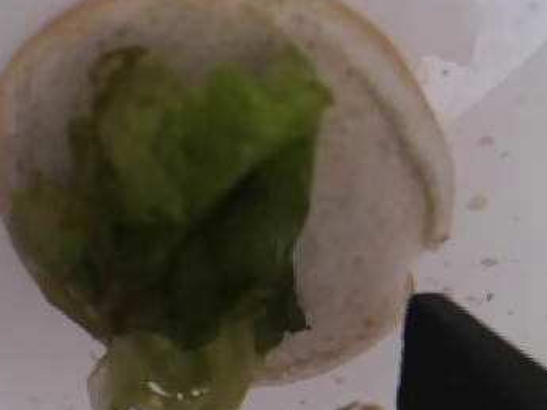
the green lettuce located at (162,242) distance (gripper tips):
18mm
